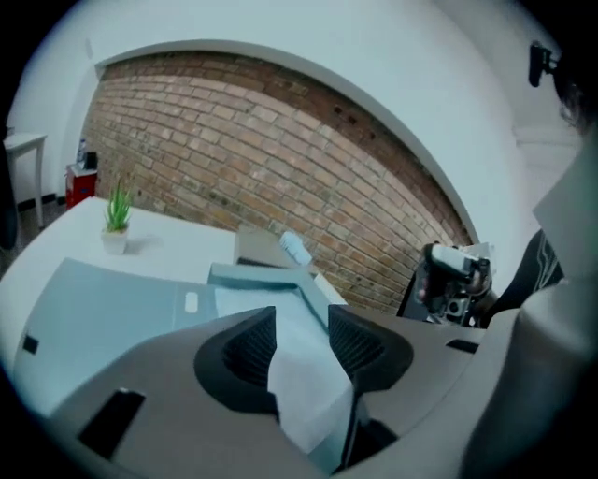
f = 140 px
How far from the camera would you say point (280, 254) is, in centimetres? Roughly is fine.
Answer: About 40 cm.
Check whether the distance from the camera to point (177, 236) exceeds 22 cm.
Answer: Yes.
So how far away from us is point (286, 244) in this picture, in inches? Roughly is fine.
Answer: About 17 in.
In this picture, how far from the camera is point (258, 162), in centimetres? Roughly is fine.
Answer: About 53 cm.
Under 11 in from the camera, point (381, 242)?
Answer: No.
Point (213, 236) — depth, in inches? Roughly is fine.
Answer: About 15 in.
